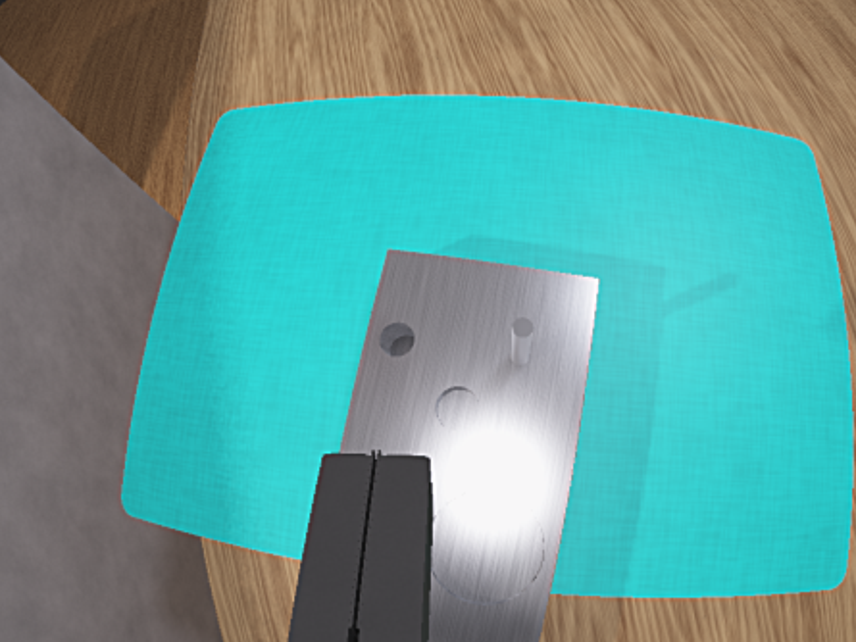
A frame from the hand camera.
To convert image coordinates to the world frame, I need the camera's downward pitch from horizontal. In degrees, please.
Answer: Roughly 69 degrees.
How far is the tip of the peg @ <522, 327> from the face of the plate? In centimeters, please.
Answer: Roughly 4.6 cm.
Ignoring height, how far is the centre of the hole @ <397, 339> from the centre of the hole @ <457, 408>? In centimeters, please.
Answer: Roughly 4.6 cm.
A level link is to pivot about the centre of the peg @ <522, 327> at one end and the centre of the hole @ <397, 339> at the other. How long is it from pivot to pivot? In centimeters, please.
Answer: Roughly 6.0 cm.
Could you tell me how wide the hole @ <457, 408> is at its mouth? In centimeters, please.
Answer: Roughly 2.1 cm.
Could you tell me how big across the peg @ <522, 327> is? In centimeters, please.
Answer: Roughly 0.8 cm.
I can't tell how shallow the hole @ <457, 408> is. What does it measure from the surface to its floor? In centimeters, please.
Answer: Roughly 0.8 cm.
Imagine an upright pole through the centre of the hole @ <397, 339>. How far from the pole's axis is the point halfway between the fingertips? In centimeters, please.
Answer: Roughly 7.1 cm.
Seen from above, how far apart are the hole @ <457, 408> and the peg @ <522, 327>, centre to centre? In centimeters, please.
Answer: Roughly 3.8 cm.
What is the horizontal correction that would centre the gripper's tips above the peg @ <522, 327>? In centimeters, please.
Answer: Roughly 6.9 cm.
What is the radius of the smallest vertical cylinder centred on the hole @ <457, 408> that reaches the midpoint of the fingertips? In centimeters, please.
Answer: Roughly 3.5 cm.
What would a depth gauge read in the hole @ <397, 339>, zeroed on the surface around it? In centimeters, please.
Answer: Roughly 2.2 cm.
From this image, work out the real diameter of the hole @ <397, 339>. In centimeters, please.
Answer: Roughly 1.8 cm.
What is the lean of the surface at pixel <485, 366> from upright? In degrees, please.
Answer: Roughly 90 degrees.
